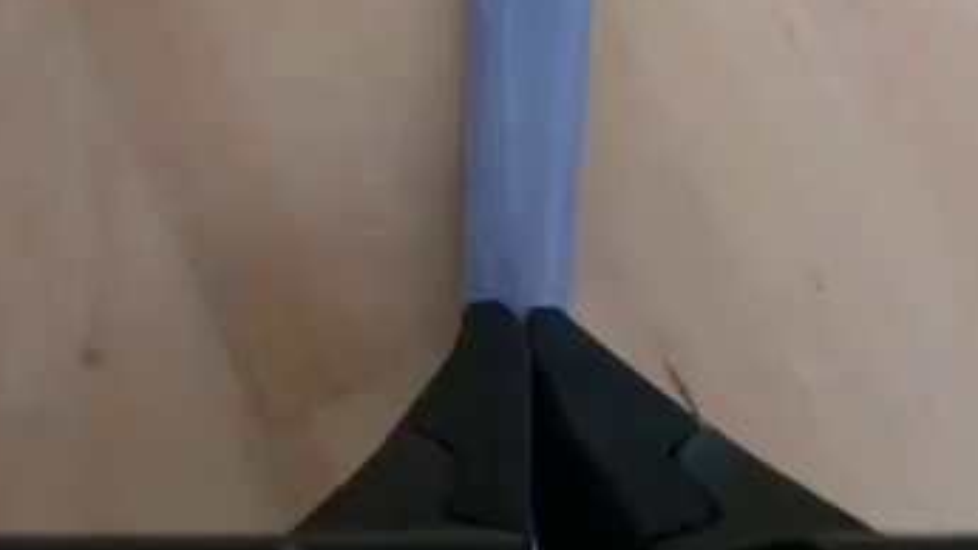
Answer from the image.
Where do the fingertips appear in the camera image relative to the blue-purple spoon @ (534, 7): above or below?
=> below
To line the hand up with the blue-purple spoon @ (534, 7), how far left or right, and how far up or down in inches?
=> right: 0.0 in and up: 1.4 in
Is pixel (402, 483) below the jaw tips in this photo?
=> yes
